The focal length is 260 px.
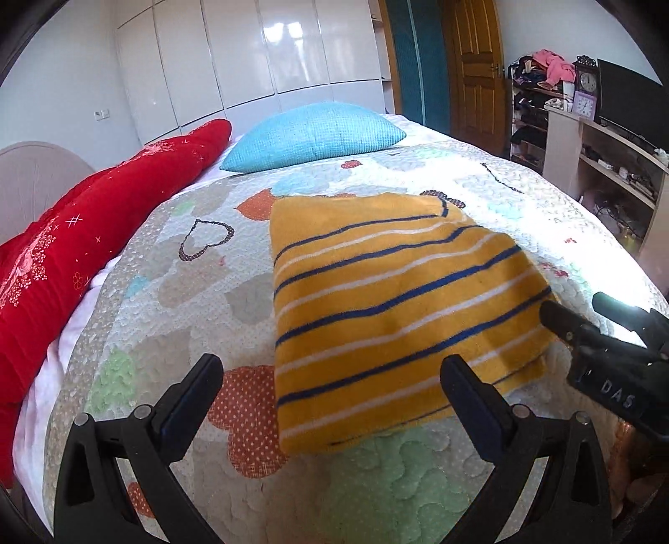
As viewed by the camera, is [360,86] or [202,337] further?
[360,86]

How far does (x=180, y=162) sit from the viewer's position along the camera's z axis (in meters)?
0.624

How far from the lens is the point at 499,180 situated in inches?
14.37

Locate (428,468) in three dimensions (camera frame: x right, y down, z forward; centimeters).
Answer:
(5.9, 11.5, 11.7)

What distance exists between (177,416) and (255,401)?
4.65 inches

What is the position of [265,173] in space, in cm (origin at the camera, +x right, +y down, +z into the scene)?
(-14.9, -23.9, 52.6)

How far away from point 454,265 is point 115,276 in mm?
504

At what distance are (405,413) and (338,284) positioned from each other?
0.303ft

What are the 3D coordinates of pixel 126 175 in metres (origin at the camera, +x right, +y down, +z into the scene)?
(-0.517, -0.262, 0.452)

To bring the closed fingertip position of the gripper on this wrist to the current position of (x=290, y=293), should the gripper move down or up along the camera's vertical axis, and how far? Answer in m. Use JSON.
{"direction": "up", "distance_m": 0.025}

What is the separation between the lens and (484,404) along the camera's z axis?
0.067m

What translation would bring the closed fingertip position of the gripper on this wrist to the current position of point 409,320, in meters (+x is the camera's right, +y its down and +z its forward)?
(0.048, -0.010, 0.019)

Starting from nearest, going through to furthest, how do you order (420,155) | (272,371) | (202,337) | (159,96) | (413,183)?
(272,371)
(202,337)
(413,183)
(420,155)
(159,96)

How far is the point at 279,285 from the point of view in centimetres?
19.2

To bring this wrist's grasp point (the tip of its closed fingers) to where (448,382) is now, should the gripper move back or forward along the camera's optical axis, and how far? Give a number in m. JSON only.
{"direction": "back", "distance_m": 0.037}

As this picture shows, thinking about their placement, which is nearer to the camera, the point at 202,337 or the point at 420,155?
the point at 202,337

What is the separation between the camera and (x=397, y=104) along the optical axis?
2.236m

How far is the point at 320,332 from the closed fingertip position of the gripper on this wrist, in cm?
2.5

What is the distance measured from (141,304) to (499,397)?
1.264ft

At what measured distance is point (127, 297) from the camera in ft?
0.971

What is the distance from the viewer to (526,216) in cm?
28.3

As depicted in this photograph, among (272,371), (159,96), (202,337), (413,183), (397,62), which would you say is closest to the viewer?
(272,371)

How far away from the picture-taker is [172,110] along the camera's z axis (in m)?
1.453

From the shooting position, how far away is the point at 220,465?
0.441ft

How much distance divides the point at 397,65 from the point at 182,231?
9.133 ft

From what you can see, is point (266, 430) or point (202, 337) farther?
point (202, 337)

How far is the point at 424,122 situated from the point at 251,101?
211.3 cm
